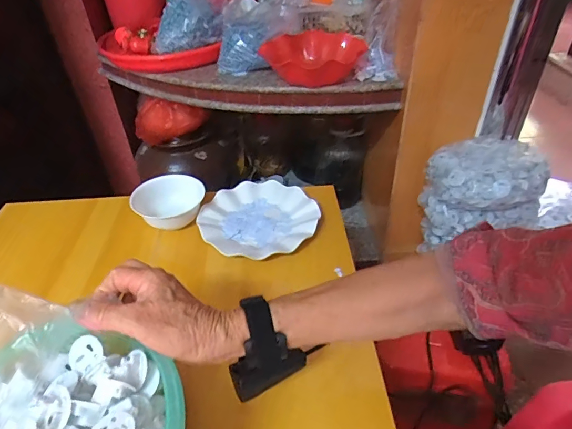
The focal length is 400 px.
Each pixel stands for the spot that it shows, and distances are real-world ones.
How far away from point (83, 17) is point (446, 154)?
1.00 m

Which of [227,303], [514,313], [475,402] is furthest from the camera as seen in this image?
[475,402]

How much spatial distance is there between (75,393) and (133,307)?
0.282 feet

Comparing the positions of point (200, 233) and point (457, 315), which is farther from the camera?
point (200, 233)

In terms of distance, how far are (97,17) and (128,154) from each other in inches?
16.79

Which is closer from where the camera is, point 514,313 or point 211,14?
point 514,313

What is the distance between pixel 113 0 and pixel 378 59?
0.79m

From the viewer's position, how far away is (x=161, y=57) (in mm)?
946

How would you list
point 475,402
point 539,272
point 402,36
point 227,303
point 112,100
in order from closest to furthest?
point 539,272
point 227,303
point 475,402
point 402,36
point 112,100

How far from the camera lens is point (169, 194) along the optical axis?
647 millimetres

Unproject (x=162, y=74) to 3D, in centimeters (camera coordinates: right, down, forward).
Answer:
(-29.7, -33.4, 96.4)

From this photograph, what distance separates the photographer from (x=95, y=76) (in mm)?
1197

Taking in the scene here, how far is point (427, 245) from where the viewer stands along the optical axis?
0.97 m

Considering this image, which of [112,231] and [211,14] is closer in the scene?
[112,231]

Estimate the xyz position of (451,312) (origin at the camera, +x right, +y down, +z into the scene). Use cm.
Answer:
(14.3, 8.5, 34.7)

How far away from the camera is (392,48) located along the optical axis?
3.424 feet

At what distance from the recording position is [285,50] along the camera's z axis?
3.113ft

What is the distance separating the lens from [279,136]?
159.9 cm

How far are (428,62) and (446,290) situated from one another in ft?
2.35

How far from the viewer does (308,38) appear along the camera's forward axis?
960 millimetres

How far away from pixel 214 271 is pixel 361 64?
22.42 inches

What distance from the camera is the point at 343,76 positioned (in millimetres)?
870

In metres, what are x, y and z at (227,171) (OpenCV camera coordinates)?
(-0.192, -0.142, 1.331)
